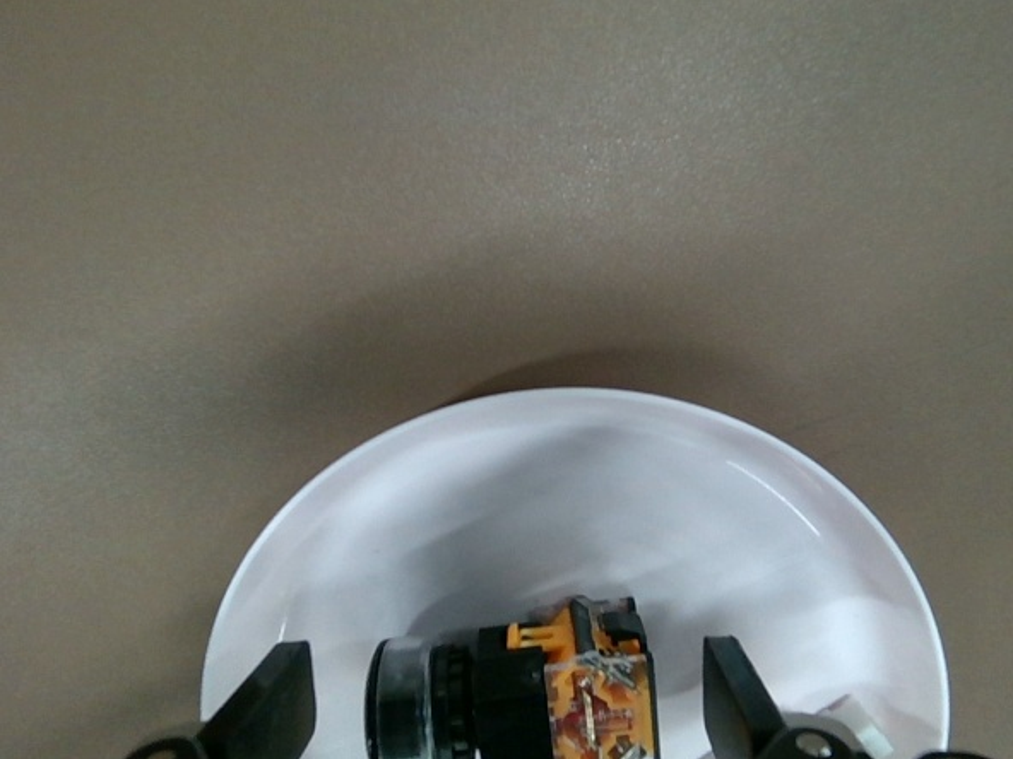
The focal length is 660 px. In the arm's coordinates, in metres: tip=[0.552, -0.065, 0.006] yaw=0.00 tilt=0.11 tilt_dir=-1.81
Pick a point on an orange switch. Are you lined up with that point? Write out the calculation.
Orange switch: at (514, 720)
Where the gripper would land: (507, 650)
Offset right in the picture ≈ 0.002 m
Offset up in the picture ≈ -0.009 m
Picture right, in the arm's axes = (cos(yaw), sin(yaw)) = (cos(0.00), sin(0.00)) = (1.000, 0.000)
Picture up, in the arm's axes = (-sin(yaw), cos(yaw)) = (0.000, 1.000)
Move = offset right * picture right + offset up * picture up = 0.002 * (1.000, 0.000) + (-0.009) * (0.000, 1.000) = (0.002, -0.009) m
Goal = tip + move = (0.552, -0.065) + (0.002, -0.009) = (0.554, -0.074) m
Length of the move = sqrt(0.002^2 + (-0.009)^2) = 0.009 m
Lined up (within 0.02 m)? 0.009 < 0.02, so yes
